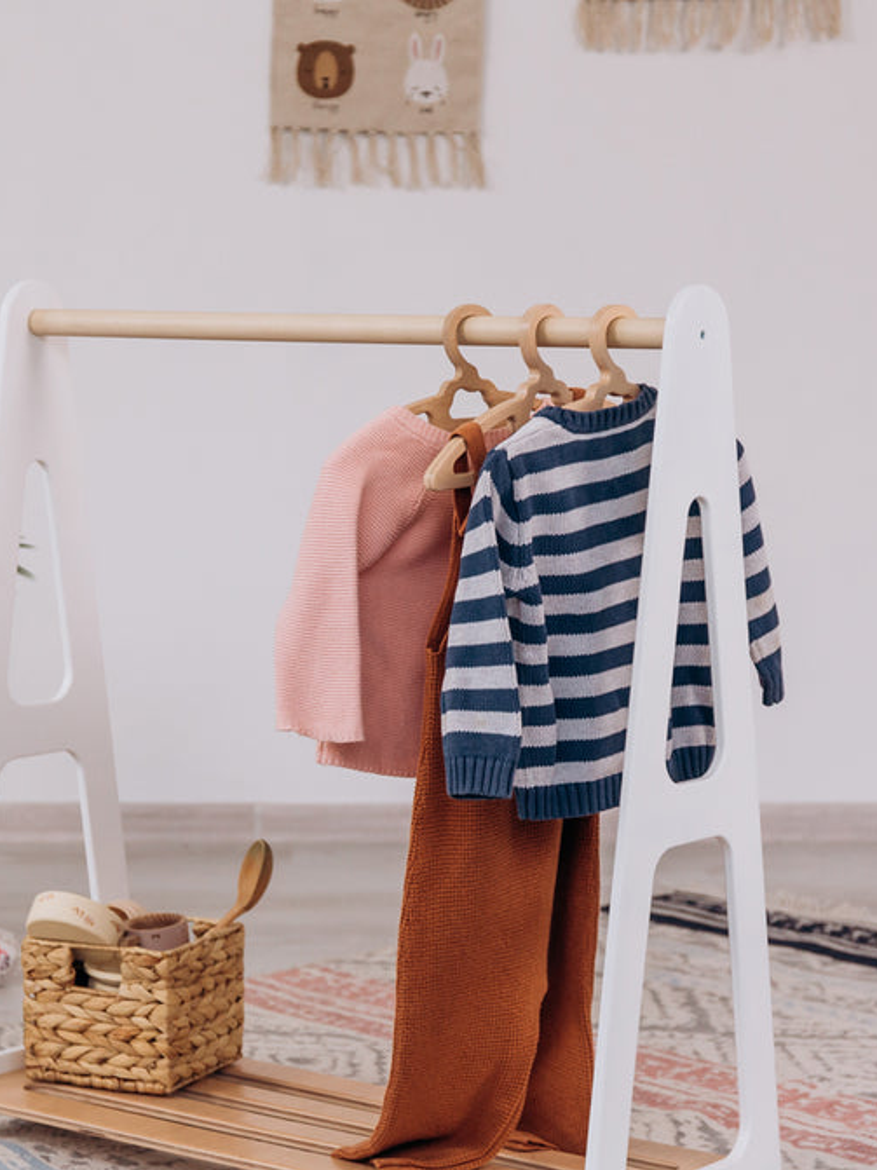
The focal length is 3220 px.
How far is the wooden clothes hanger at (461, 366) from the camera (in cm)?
287.0
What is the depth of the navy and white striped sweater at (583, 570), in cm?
274.7
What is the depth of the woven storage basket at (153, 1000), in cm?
305.1
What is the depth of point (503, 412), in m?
2.794
